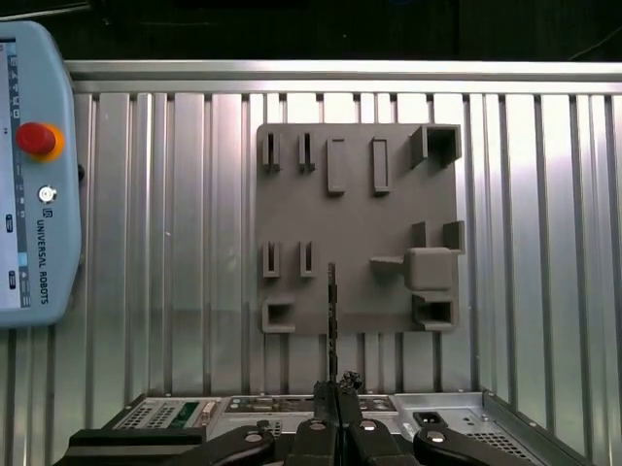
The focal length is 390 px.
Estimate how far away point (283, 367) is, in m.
0.395
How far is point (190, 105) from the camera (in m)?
0.405
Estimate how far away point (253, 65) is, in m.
0.408
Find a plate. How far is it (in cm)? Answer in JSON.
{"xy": [360, 223], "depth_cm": 39.7}
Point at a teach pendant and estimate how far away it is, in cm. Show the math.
Pixel: (29, 175)
Opposite edges: (40, 25), (40, 324)
Size in pixels = 324 - 25 = 299 px
True size ~ 28.9 cm
Distance = focal length * true size / size in pixels = 390 * 28.9 / 299 = 37.7 cm
